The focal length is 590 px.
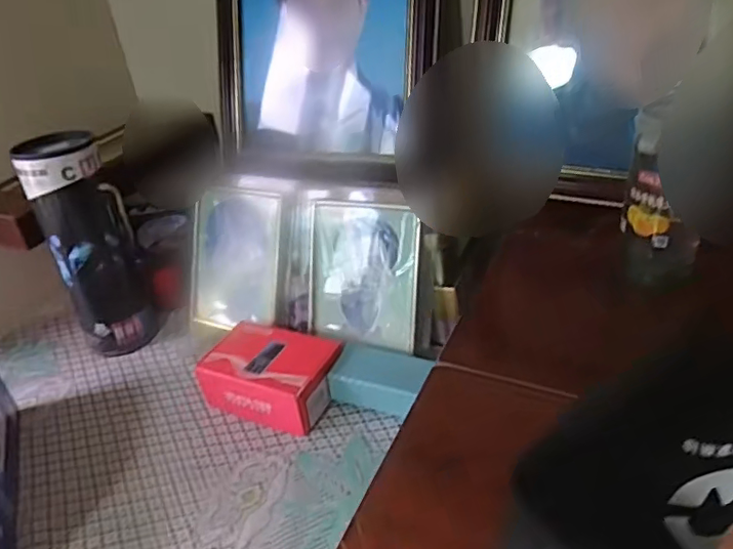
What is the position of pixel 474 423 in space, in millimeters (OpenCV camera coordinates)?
(74, 103, 407)

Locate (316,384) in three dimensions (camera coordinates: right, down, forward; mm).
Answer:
(-54, 117, 629)

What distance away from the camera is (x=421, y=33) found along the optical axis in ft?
2.360

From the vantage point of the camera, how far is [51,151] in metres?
0.706

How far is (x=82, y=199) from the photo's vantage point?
69.7 cm

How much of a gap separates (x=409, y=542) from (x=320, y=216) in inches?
16.74

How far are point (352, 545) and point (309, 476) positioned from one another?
0.776ft

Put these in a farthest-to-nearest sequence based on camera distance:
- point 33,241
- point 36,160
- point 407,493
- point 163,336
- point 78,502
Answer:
1. point 163,336
2. point 33,241
3. point 36,160
4. point 78,502
5. point 407,493

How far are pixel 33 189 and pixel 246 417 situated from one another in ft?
1.168

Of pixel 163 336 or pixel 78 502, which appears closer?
pixel 78 502

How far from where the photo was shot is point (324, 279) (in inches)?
28.10

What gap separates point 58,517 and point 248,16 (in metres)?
0.648

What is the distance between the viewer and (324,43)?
0.785 m

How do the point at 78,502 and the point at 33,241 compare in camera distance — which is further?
the point at 33,241

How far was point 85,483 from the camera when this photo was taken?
0.614 meters

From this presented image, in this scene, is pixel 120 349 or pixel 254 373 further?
pixel 120 349

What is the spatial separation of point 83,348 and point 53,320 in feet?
0.348

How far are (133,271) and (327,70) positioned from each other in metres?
0.375

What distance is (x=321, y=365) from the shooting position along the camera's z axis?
0.644 meters

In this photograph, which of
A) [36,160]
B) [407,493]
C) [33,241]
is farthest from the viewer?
[33,241]

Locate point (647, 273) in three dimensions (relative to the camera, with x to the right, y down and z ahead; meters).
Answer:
(0.253, 0.000, 0.533)

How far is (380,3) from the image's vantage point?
72.4cm

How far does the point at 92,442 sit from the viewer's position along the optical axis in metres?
0.668
